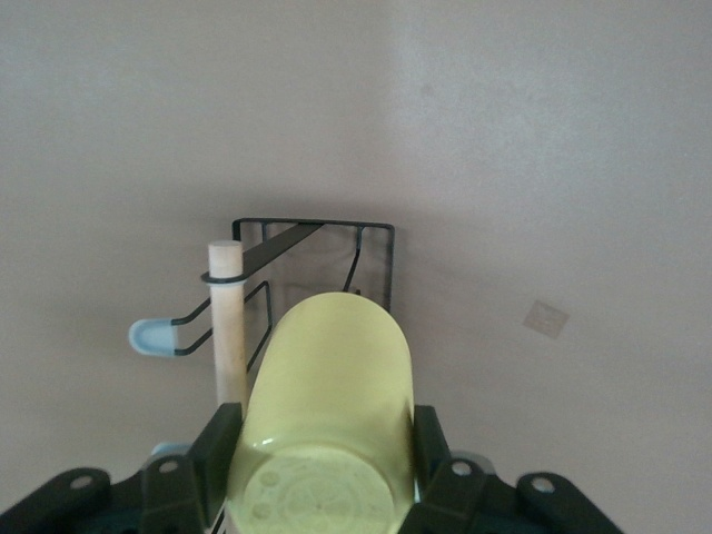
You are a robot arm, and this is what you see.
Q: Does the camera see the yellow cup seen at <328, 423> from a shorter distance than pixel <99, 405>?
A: Yes.
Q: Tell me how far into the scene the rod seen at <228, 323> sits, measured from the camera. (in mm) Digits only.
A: 189
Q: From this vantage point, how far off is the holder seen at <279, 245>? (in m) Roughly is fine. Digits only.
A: 0.26
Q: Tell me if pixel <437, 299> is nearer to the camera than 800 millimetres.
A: Yes.
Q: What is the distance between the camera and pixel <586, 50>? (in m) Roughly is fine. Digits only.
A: 0.30
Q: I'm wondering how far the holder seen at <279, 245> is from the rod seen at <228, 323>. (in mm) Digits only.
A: 77
